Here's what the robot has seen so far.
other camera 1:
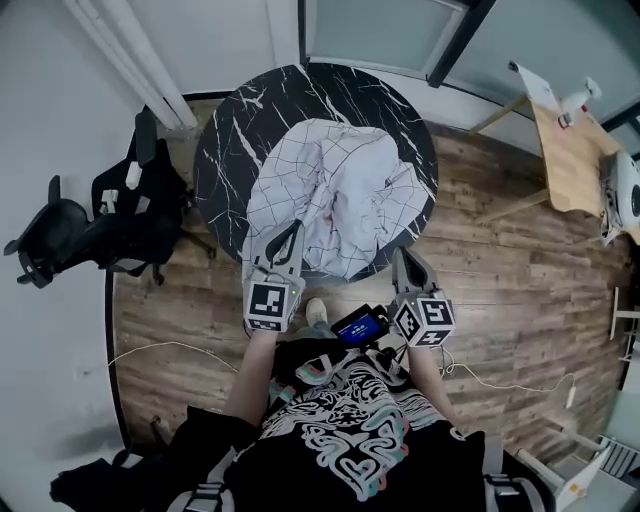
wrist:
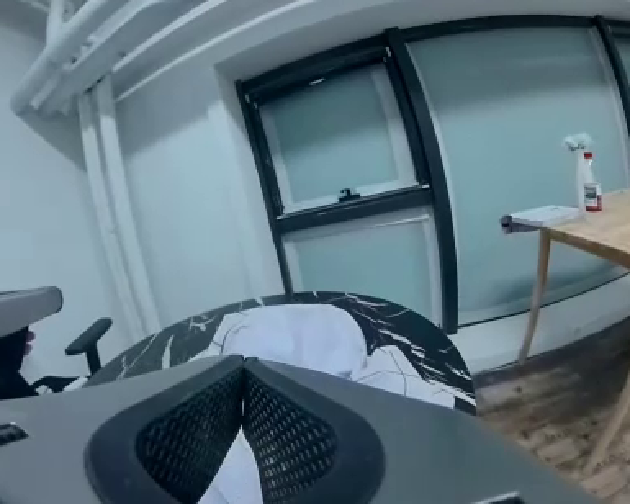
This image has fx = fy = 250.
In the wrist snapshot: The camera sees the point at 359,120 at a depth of 1258 millimeters.
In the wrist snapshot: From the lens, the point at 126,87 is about 978 millimeters away.
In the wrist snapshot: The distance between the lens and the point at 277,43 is 932 millimeters.
